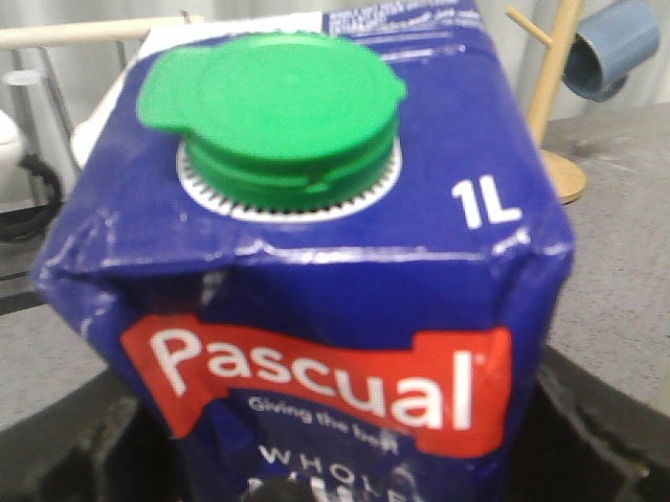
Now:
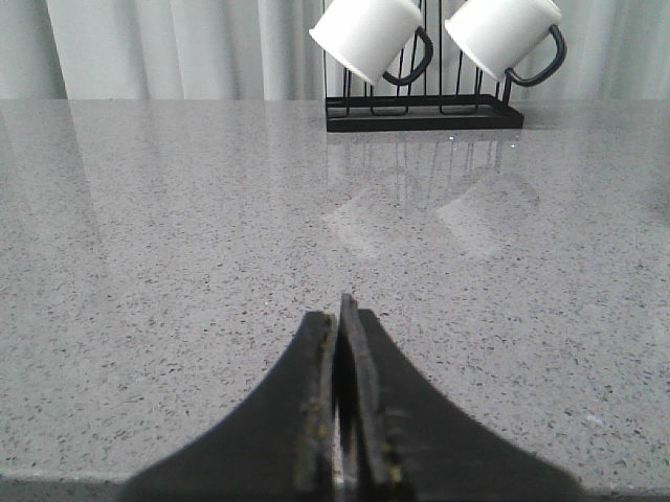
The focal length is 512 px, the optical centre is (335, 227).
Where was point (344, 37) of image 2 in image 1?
out of view
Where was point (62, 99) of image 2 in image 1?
out of view
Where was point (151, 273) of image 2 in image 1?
out of view
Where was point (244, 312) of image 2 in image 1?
out of view
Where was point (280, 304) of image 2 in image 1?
out of view
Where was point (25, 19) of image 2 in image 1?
out of view
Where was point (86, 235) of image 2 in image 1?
out of view
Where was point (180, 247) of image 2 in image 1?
out of view
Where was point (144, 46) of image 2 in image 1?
out of view
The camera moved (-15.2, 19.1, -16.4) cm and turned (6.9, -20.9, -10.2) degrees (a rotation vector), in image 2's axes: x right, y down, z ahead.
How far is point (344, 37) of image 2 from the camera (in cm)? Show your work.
Match in image 1: out of view, so can't triangulate
Estimated depth ≈ 52.0 cm
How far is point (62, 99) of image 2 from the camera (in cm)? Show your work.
Match in image 1: out of view, so can't triangulate
Estimated depth ≈ 77.4 cm
